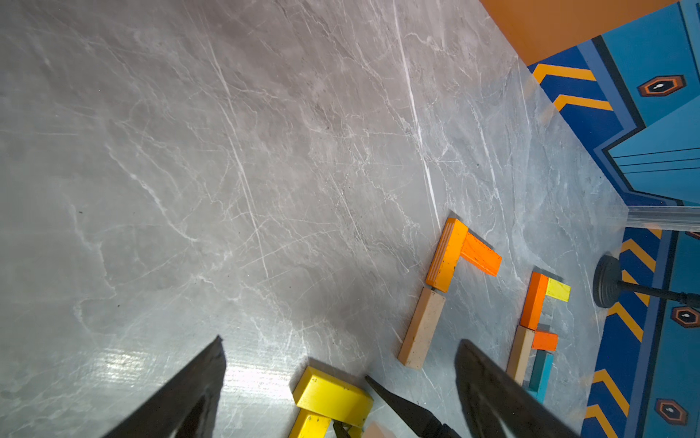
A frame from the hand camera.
Identify the one closer to the camera: the surface at [346, 221] or the surface at [117, 336].
=> The surface at [117, 336].
the depth at the surface at [125, 350] (inches)? No need to be exact. Write numbers in words.
=> Seven inches.
Does the camera see the surface at [352, 69] from a shorter distance than the surface at [187, 126]?
=> No.
If I'm looking through this camera, how far away is the surface at [74, 398] (inches)? No need to be exact. Write numbers in words.
=> Seven inches.
Can you tell how far the surface at [292, 319] is from the camera (inches)? No need to be exact. Write numbers in words.
=> Nine inches.
